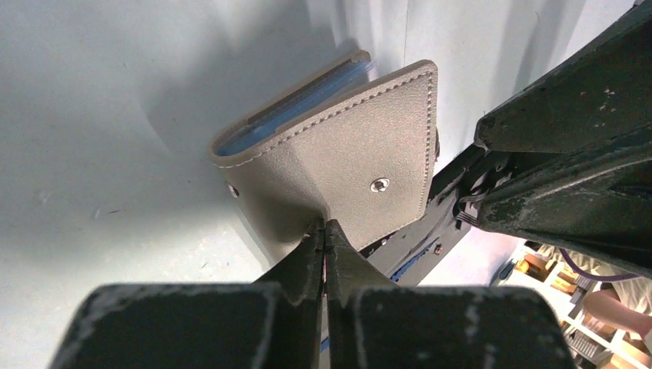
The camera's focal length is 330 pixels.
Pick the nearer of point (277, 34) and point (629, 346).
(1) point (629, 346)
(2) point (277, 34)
2
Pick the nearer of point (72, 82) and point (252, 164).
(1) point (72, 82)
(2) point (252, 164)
1
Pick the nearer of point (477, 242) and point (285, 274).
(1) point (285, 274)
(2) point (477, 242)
1
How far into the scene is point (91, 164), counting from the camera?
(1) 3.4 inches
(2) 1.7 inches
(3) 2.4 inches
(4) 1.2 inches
1
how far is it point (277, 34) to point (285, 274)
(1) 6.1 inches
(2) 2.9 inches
2
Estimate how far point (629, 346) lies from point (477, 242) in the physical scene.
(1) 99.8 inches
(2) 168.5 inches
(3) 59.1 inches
2
